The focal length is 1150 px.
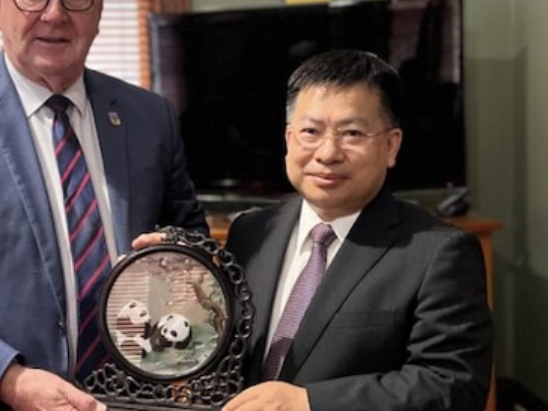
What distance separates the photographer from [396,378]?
148cm

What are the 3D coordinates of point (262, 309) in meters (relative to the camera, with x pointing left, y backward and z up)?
(0.02, -1.58, -0.14)

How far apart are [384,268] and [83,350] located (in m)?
0.45

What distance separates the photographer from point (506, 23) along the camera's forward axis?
14.7 feet

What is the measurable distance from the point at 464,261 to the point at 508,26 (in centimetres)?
313

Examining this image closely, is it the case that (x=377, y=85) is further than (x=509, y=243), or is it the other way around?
(x=509, y=243)

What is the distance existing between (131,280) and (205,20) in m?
2.50

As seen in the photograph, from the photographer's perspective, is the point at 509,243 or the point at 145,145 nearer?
the point at 145,145

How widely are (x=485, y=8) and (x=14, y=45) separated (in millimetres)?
3099

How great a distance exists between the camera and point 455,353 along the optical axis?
149 centimetres

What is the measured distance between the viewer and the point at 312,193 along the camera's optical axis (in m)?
1.54

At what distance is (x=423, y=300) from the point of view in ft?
4.93

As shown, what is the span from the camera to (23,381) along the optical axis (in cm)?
153

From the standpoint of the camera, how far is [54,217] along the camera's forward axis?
1.65m

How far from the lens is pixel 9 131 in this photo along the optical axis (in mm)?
1644

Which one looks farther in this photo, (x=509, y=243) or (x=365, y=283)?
(x=509, y=243)

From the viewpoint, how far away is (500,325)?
4573mm

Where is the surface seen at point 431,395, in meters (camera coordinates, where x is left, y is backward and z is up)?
(-0.20, -1.47, -0.24)

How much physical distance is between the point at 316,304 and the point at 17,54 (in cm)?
57

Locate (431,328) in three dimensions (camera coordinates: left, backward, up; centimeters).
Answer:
(-20, -149, -16)

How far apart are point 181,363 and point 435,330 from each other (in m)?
0.34
